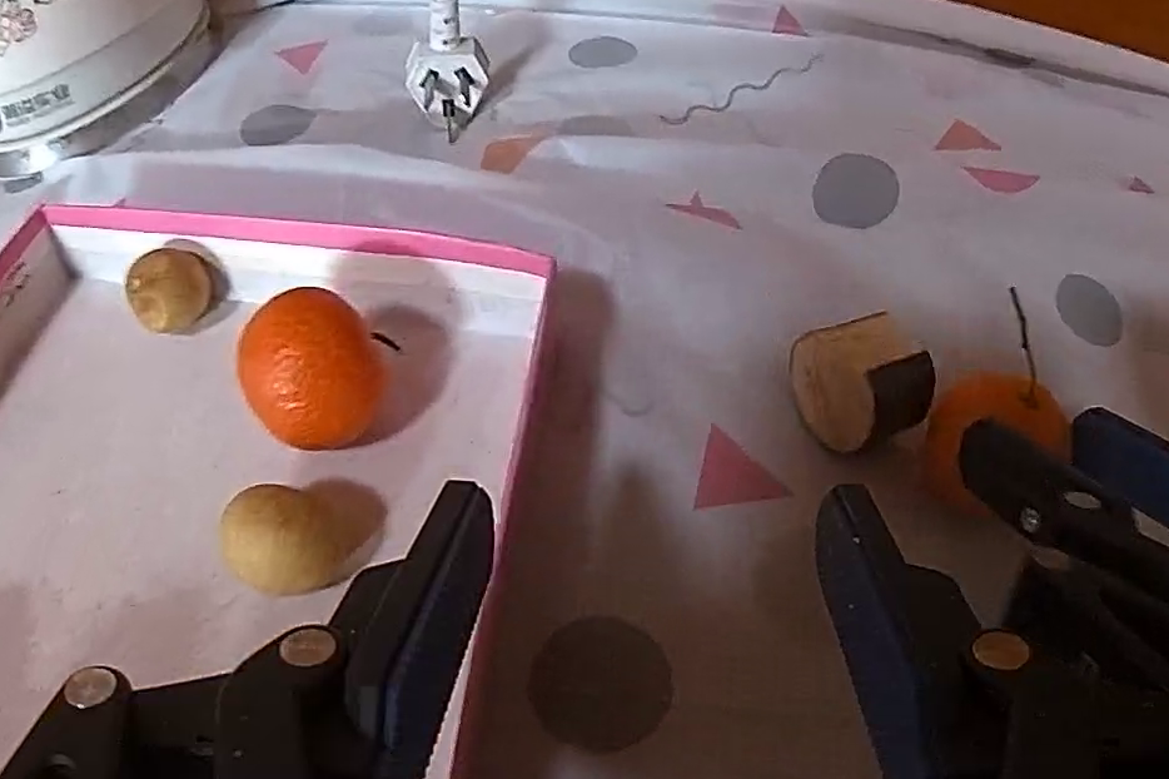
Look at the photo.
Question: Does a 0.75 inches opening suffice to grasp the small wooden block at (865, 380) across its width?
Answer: no

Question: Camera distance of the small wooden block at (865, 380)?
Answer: about 7.2 inches

